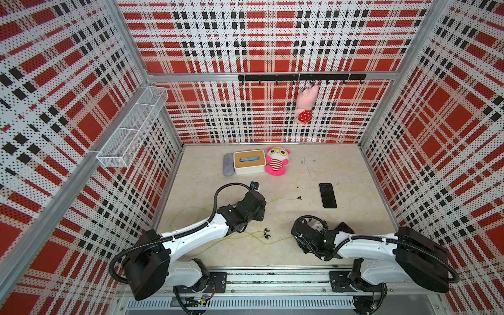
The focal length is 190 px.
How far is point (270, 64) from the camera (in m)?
0.89
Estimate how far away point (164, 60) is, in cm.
87.0
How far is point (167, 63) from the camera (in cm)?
88.0
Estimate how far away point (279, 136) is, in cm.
127.6
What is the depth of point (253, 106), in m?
1.08
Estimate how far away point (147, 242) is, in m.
0.43
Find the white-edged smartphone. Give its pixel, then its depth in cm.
(324, 188), 99.4 cm
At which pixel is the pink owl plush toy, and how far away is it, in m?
(277, 157), 1.081 m
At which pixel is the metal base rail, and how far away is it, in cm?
(227, 289), 73.7 cm
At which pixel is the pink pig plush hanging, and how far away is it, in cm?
(306, 98), 92.7 cm
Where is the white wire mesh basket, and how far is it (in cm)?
(120, 152), 69.3 cm
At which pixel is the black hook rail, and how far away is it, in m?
(258, 78), 0.901 m
